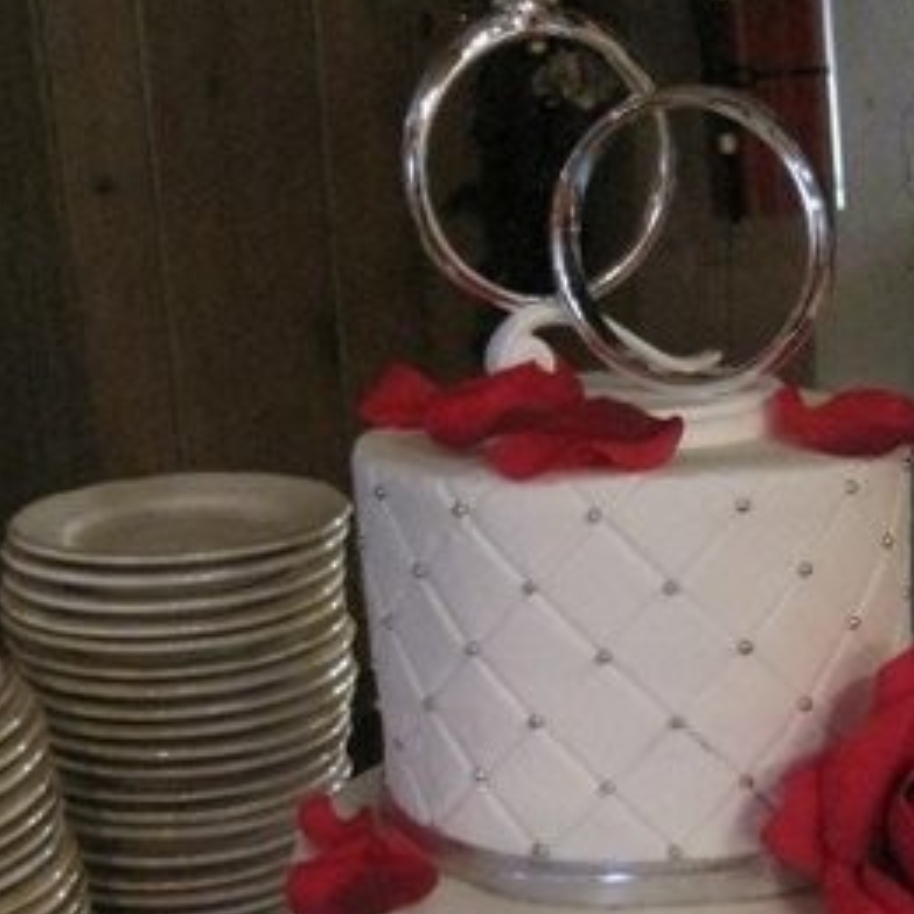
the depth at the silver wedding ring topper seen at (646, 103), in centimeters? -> 92.2 centimetres
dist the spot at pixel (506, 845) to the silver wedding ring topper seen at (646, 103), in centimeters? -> 22.1 centimetres
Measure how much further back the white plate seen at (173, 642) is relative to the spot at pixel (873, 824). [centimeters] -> 40.4 centimetres
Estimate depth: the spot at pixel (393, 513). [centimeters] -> 98.2 centimetres
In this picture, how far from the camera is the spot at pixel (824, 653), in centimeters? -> 96.8 centimetres
